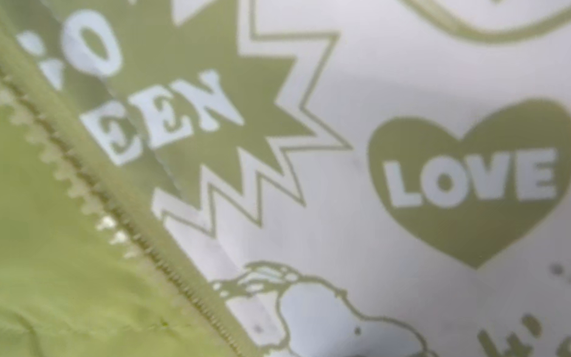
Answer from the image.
The zipper teeth near (98, 203) lies at roughly 9 centimeters from the camera.
From the surface at (432, 263) to the surface at (173, 121) it is 5 centimeters.
In the real scene, the surface at (33, 86) and the zipper teeth near (98, 203) are separated by 2 centimeters, point to point.
Between the surface at (242, 104) and the surface at (217, 333), the distance is 5 centimeters.
The surface at (377, 258) lies at roughly 7 centimeters from the camera.
From the viewpoint of this photo, the surface at (173, 121) is 7 centimeters away.
